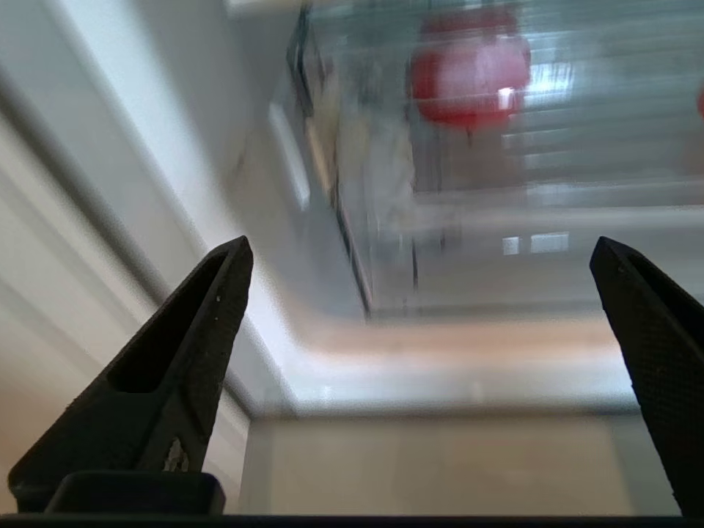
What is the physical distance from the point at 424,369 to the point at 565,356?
2.84 inches

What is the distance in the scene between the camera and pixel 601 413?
0.839 ft

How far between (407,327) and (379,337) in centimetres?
1.6

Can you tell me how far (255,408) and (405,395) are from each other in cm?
8.8

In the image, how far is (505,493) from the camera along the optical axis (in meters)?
0.243

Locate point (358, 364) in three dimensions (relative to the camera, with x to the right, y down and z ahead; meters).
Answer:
(0.003, 0.052, 0.251)

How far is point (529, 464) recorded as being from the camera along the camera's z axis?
249 mm

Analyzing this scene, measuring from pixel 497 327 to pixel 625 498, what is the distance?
106 mm

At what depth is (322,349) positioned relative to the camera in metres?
0.253

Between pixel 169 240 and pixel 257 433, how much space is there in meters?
0.146

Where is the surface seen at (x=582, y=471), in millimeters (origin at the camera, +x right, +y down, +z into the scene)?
(120, 109, 242)

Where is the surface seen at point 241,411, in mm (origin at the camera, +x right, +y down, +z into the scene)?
(-63, 84, 281)

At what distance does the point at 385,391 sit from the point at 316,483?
65 mm

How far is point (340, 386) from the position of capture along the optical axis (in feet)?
0.831

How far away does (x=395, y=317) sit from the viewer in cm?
26.3

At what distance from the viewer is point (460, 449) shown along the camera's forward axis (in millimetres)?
261

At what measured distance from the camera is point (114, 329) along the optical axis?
0.784 ft

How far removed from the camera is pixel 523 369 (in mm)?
240
